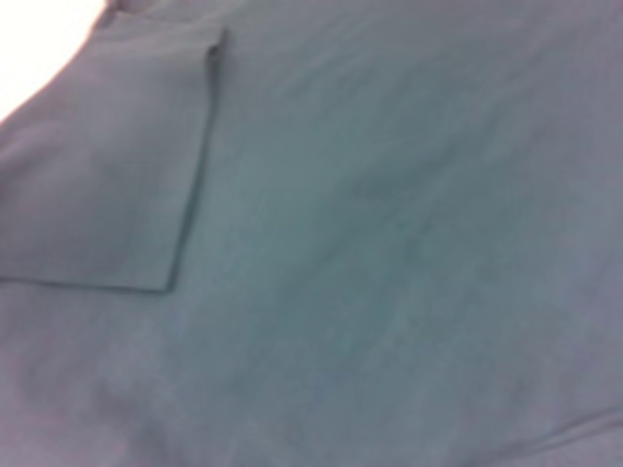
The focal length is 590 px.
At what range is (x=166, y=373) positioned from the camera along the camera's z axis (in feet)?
0.890

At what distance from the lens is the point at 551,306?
0.253 metres

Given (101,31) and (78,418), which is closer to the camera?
(78,418)

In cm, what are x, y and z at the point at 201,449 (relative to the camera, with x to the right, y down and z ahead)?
(-4.9, 9.0, 25.0)

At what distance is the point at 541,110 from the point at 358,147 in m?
0.096

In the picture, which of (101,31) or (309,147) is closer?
(309,147)

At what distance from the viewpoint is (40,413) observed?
277mm

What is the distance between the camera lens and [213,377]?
265 mm

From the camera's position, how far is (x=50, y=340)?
0.295 meters

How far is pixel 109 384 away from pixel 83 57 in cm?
23.8

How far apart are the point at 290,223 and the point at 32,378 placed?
145mm

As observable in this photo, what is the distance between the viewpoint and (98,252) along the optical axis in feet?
1.040

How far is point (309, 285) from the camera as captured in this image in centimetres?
27.9

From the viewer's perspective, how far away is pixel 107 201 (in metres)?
0.334

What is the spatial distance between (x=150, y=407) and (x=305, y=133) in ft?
0.535

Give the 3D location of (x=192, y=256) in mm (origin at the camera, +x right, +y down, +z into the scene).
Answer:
(-64, 11, 303)

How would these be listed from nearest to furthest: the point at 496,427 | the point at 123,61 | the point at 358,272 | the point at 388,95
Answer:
the point at 496,427, the point at 358,272, the point at 388,95, the point at 123,61

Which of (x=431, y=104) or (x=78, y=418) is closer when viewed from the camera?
(x=78, y=418)

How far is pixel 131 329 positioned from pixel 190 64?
180 mm

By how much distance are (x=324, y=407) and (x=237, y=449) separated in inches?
1.58

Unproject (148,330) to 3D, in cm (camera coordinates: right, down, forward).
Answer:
(-8.1, 4.6, 28.6)

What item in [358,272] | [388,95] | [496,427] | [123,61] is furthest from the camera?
[123,61]

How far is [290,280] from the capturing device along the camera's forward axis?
0.282 metres
